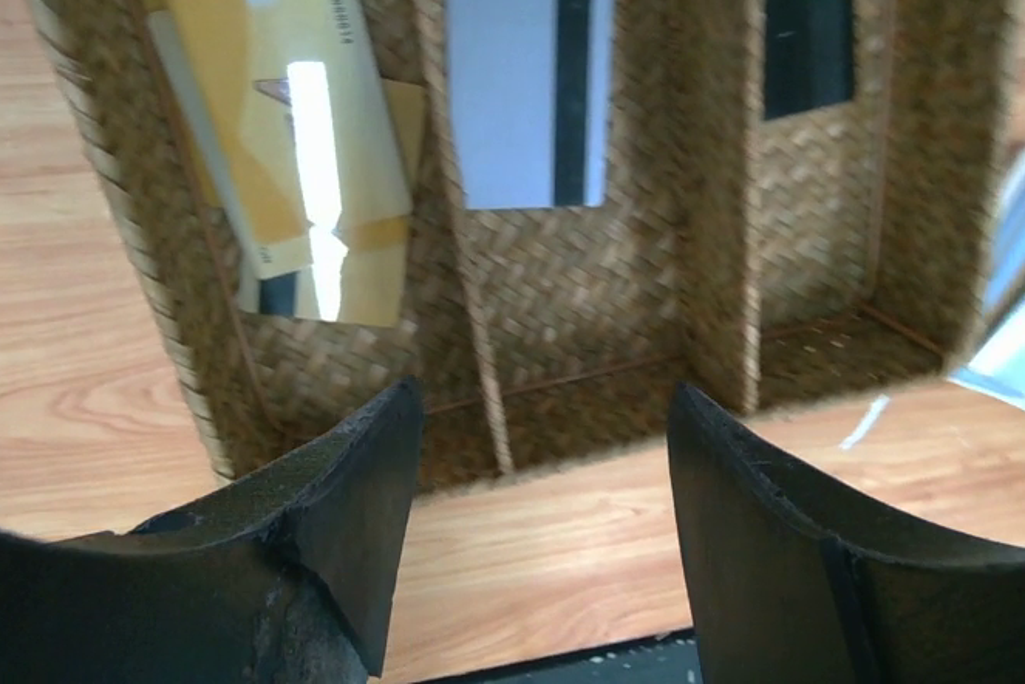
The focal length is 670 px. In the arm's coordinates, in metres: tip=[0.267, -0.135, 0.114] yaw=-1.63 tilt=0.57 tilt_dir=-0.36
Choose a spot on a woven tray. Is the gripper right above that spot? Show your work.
Woven tray: at (841, 319)
Spot straight below the gripper: (492, 269)
Gap right in the picture ≈ 0.149 m
Gap up in the picture ≈ -0.026 m
Picture right, in the arm's axes = (cos(yaw), sin(yaw)) = (cos(-1.63), sin(-1.63)) = (-0.059, -0.998)
Picture up, in the arm's axes = (-sin(yaw), cos(yaw)) = (0.998, -0.059)
Move = gap right * picture right + gap up * picture up = 0.149 * (-0.059, -0.998) + (-0.026) * (0.998, -0.059) = (-0.035, -0.147) m
Goal = tip + move = (0.267, -0.135) + (-0.035, -0.147) = (0.232, -0.282) m
Distance to move = sqrt((-0.035)^2 + (-0.147)^2) = 0.151 m
Lined up (within 0.02 m)? 0.151 >= 0.02, so no
